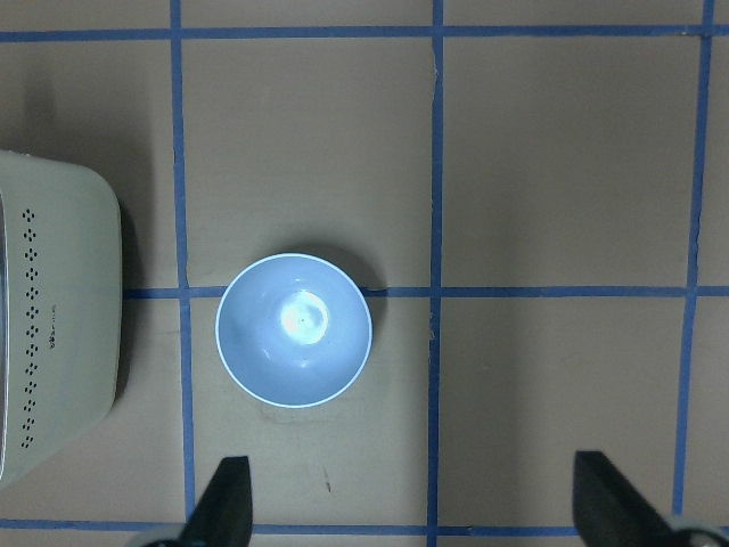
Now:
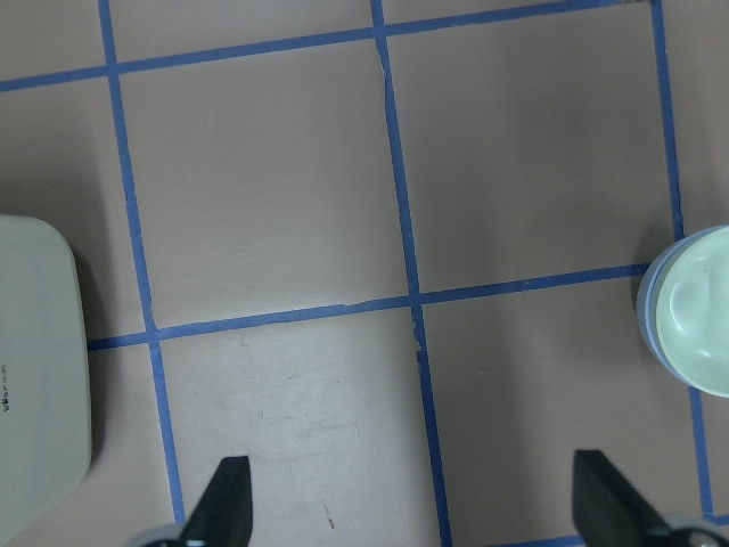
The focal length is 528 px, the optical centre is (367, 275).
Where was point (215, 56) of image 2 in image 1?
[277, 33]
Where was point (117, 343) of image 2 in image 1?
[150, 295]
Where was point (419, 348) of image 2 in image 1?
[433, 337]
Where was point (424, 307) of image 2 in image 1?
[442, 300]
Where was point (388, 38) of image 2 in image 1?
[445, 38]
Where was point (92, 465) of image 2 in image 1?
[114, 405]
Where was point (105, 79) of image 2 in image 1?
[167, 41]
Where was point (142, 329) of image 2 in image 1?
[175, 285]
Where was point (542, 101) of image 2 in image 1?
[583, 120]
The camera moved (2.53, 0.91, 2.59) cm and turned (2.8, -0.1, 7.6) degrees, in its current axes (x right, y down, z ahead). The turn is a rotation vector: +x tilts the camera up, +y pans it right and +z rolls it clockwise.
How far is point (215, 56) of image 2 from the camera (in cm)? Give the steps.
In image 1: (277, 33)
Lens distortion: small
Without the rotation = (277, 33) rotated by (-2.8, 0.1, -7.6) degrees = (251, 77)
Shift in x = 251 - 215 = 36 px
Pixels from centre = 251 - 367 = -116 px
Depth = (focal length * move right - pixels from centre * move ahead) / shift = (528 * 2.53 - (-116) * 2.59) / 36 = (1335.84 - (-300.44)) / 36 = 1636.28 / 36 = 45.5 cm
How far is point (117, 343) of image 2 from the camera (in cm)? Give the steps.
In image 1: (150, 295)
Lens distortion: small
Without the rotation = (150, 295) rotated by (-2.8, 0.1, -7.6) degrees = (156, 349)
Shift in x = 156 - 117 = 39 px
Pixels from centre = 156 - 367 = -211 px
Depth = (focal length * move right - pixels from centre * move ahead) / shift = (528 * 2.53 - (-211) * 2.59) / 39 = (1335.84 - (-546.49)) / 39 = 1882.33 / 39 = 48.3 cm
